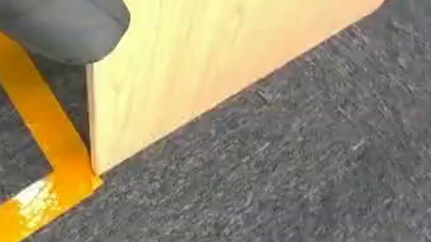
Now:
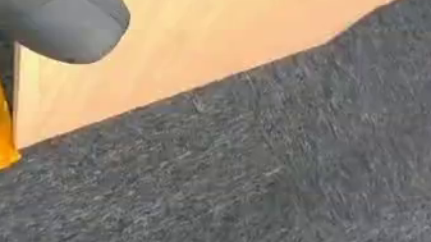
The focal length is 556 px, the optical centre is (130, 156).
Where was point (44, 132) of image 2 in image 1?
[120, 153]
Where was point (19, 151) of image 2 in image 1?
[101, 177]
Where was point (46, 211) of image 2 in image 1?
[140, 230]
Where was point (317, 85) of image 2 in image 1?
[380, 50]
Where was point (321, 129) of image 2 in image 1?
[397, 92]
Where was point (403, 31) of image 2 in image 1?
out of view
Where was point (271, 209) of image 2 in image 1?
[368, 181]
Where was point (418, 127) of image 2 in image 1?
out of view
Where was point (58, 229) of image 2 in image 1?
out of view
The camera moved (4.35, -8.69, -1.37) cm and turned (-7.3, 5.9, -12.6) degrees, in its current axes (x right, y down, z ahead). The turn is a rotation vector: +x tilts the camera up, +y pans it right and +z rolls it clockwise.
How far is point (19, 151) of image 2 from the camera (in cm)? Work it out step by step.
Match in image 1: (101, 177)
Lens distortion: small
Corrected for the turn = (101, 177) rotated by (7.3, -5.9, 12.6) degrees = (47, 93)
Shift in y = 93 − 151 = -58 px
Pixels from centre = 93 − 156 = -63 px
Depth = (focal length × move down − pixels from centre × move ahead) ÷ shift = (556 × (-8.69) − (-63) × (-1.37)) ÷ (-58) = (-4831.64 − 86.31) ÷ (-58) = -4917.95 ÷ (-58) = 84.8 cm
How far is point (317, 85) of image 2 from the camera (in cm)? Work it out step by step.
Match in image 1: (380, 50)
Lens distortion: small
Corrected for the turn = (380, 50) rotated by (7.3, -5.9, 12.6) degrees = (344, 32)
Shift in y = 32 − 85 = -53 px
Pixels from centre = 32 − 156 = -124 px
Depth = (focal length × move down − pixels from centre × move ahead) ÷ shift = (556 × (-8.69) − (-124) × (-1.37)) ÷ (-53) = (-4831.64 − 169.88) ÷ (-53) = -5001.52 ÷ (-53) = 94.4 cm
